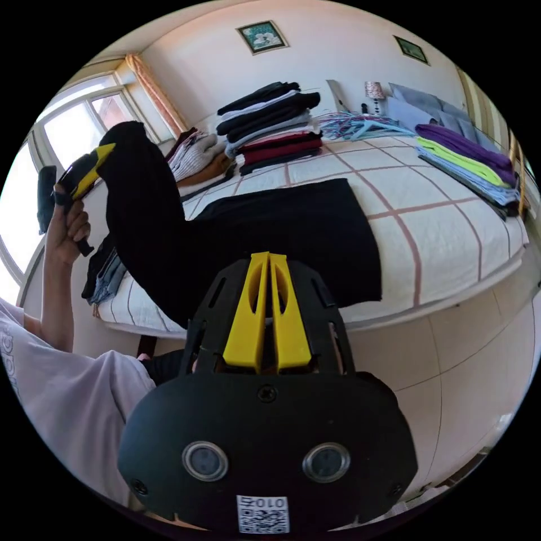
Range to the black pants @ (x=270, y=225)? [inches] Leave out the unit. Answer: 11.3
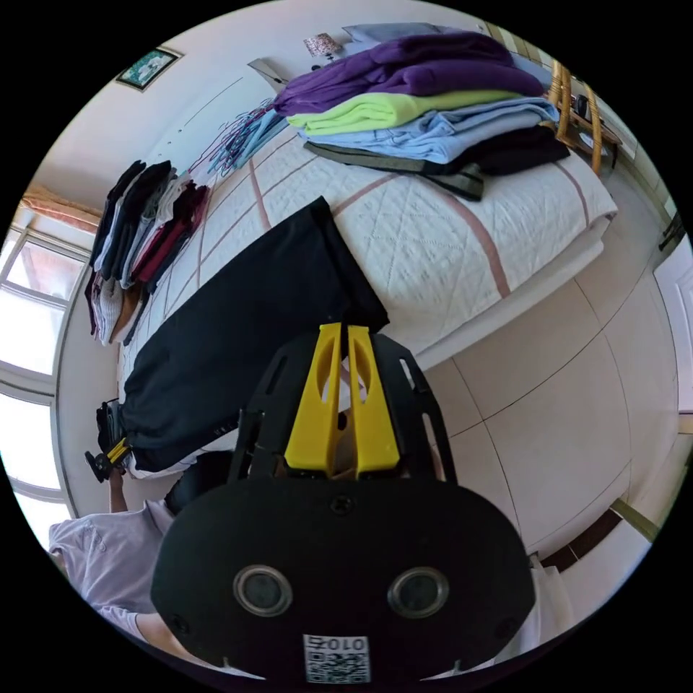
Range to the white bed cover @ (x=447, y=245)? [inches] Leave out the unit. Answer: 5.7
